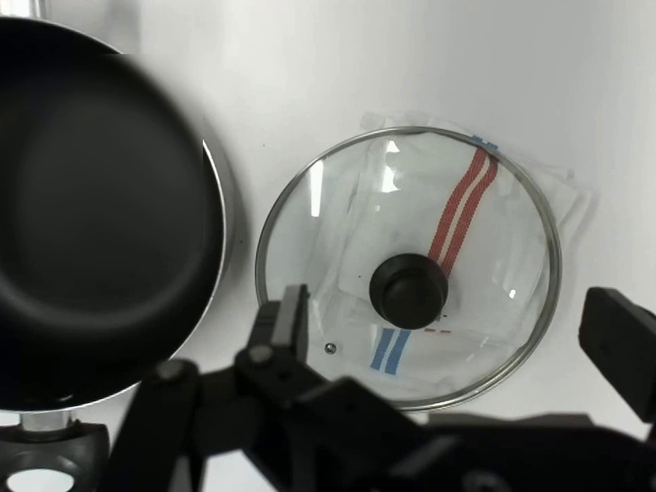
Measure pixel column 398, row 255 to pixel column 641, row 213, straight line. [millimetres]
225 millimetres

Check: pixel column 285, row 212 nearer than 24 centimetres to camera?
no

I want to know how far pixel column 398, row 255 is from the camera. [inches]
15.8 inches

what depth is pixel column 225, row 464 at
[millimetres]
476 millimetres

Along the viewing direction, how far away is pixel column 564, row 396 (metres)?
0.462 metres

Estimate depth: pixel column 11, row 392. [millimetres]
357 millimetres

